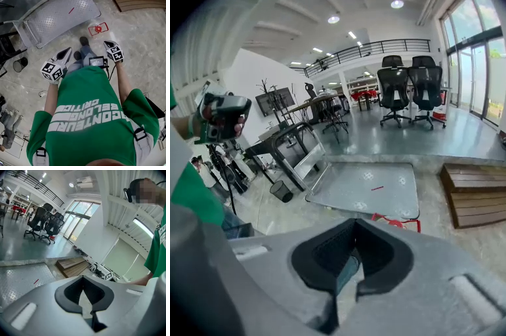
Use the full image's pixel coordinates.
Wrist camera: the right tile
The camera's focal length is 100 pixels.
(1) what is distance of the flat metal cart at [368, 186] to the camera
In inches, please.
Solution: 35.8
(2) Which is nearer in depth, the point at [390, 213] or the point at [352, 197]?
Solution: point at [390, 213]
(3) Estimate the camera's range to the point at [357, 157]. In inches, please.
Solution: 48.1
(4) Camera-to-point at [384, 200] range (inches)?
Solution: 28.9
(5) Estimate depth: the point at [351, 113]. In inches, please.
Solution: 144.7
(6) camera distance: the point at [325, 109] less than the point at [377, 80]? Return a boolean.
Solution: true
